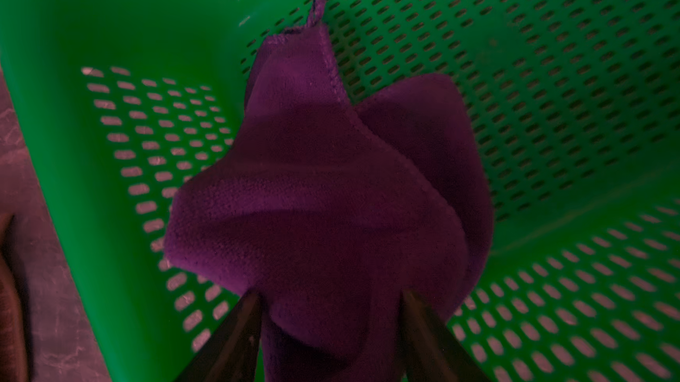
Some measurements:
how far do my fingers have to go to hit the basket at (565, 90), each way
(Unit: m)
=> right 0.132m, up 0.054m and forward 0.086m
